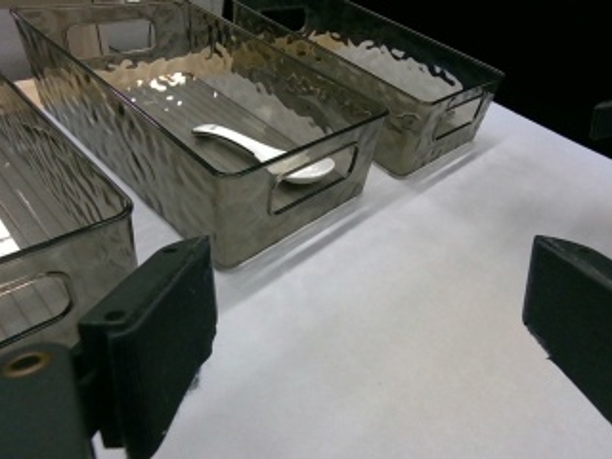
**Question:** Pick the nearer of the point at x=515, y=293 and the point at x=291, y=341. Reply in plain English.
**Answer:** It looks like the point at x=291, y=341 is nearer.

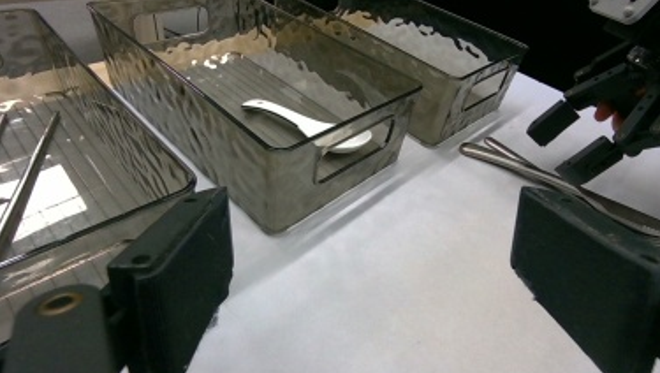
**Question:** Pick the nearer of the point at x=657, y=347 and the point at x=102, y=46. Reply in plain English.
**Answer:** It looks like the point at x=657, y=347 is nearer.

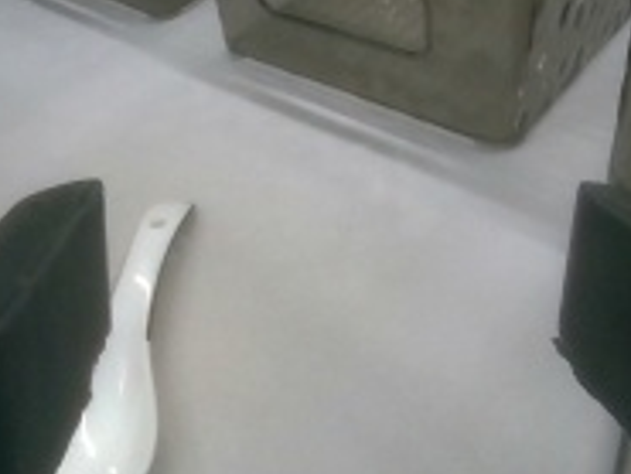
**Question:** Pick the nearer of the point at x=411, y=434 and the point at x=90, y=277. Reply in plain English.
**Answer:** It looks like the point at x=90, y=277 is nearer.

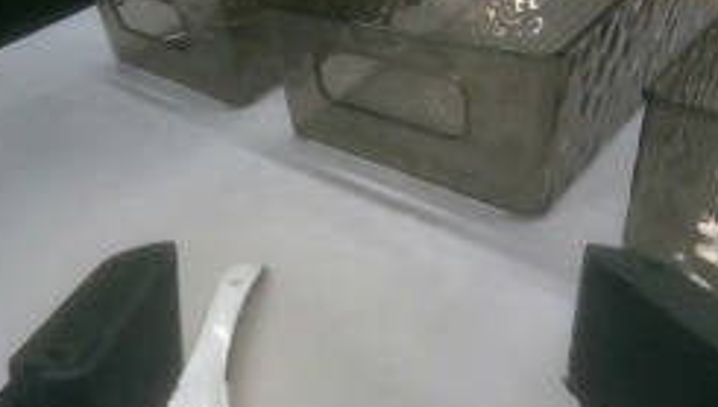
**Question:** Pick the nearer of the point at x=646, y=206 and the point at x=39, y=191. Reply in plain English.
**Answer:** It looks like the point at x=646, y=206 is nearer.

